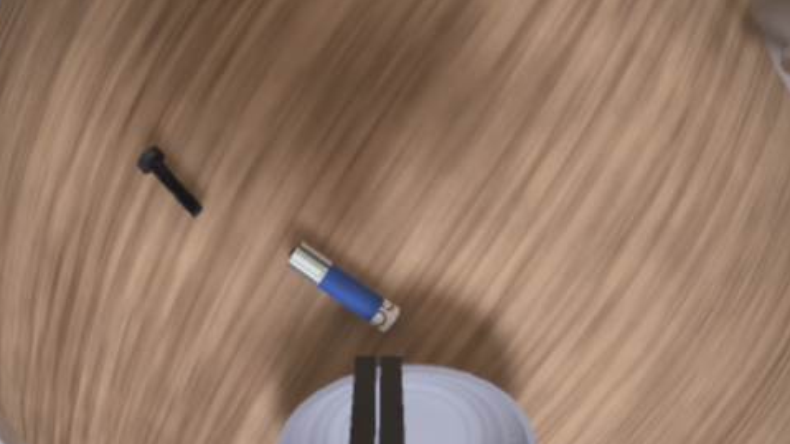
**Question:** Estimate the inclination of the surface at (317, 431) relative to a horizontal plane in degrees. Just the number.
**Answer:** 41

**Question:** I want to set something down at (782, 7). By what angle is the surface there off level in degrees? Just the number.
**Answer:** 90

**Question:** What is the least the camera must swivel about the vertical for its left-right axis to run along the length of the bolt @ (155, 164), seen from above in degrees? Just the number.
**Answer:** 46

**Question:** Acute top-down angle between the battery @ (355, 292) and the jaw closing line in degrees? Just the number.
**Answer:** 35

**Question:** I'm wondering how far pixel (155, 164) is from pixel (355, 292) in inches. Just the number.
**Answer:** 4

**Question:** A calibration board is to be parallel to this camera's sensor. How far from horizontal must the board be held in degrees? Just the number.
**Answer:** 8

